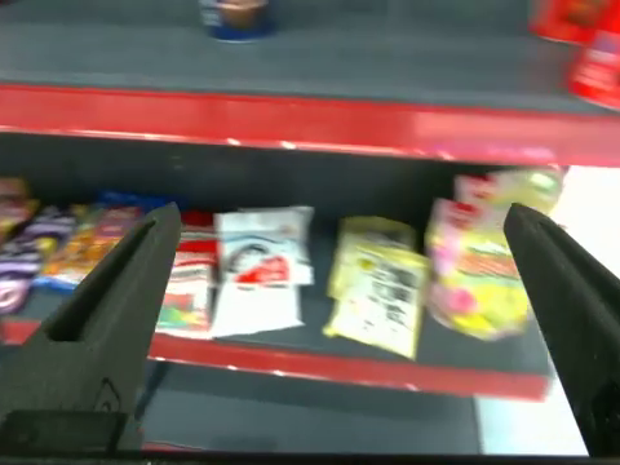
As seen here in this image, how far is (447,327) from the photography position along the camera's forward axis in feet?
2.241

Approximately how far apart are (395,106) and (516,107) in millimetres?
89

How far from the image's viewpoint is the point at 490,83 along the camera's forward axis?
13.75 inches

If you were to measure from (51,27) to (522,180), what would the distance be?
0.640 metres

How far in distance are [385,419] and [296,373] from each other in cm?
44.3

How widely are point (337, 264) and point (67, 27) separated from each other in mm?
516

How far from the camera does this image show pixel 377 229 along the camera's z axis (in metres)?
0.818

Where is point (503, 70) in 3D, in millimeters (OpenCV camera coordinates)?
(167, -140, 370)

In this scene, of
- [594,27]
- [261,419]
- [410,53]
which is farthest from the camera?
[261,419]

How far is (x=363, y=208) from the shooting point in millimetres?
841

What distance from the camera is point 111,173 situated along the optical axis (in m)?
0.861

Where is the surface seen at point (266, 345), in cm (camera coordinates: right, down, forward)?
(-6.4, 17.3, 66.3)

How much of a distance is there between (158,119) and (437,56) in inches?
10.06

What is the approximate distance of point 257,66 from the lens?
1.258 feet

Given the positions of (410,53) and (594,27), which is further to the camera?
(410,53)

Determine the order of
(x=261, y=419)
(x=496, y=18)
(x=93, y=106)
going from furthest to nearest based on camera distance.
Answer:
(x=261, y=419)
(x=496, y=18)
(x=93, y=106)

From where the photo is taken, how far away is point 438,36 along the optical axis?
43.6 centimetres

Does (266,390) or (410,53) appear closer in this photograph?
(410,53)

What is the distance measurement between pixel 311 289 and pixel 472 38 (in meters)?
0.451

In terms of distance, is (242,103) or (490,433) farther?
(490,433)

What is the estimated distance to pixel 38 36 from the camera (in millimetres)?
463

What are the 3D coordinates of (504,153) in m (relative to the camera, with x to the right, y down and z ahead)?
(0.152, -0.062, 0.333)

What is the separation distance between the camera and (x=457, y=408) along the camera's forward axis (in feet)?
3.337
